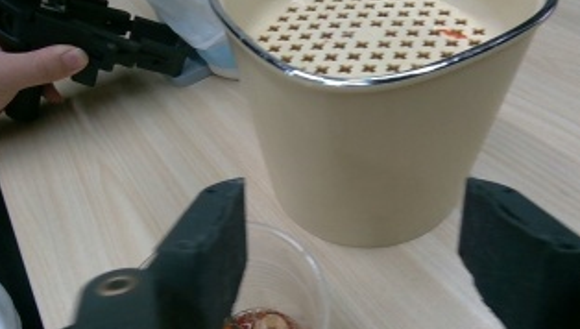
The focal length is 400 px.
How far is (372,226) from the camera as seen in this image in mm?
221

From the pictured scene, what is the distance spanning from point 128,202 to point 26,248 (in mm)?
67

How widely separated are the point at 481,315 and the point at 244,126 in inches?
8.54

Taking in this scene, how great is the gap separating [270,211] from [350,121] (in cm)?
12.2

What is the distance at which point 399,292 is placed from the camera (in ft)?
0.71

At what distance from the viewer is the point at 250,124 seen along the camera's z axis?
1.083 ft

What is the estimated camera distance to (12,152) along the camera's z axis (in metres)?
0.34

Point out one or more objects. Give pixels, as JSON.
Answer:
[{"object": "small clear cup", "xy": [285, 281]}]

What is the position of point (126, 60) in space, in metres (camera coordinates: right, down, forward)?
(-0.128, -0.082, 0.328)

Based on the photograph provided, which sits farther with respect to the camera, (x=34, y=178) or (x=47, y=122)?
(x=47, y=122)

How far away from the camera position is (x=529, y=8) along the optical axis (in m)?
0.18

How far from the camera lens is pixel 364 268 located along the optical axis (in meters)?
0.23

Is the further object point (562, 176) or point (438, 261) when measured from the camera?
point (562, 176)

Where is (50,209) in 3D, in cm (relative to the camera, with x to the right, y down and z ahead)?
(-16.7, 3.2, 29.1)

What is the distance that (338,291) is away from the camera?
0.22 meters

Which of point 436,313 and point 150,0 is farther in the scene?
point 150,0

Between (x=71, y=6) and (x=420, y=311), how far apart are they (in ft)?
1.13

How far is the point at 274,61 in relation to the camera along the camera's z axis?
0.515 ft
